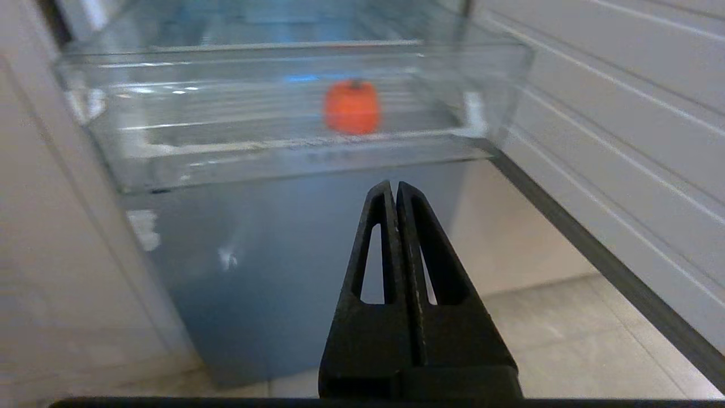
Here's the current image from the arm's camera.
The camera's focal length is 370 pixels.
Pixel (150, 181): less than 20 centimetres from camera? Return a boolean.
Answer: False
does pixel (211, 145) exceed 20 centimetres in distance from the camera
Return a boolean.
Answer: True
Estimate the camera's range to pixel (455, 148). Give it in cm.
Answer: 50.5 centimetres.
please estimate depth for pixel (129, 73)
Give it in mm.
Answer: Approximately 327 millimetres.
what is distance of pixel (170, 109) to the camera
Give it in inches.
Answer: Looks like 14.0 inches.
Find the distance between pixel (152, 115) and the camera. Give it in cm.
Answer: Estimated at 35.4 centimetres.
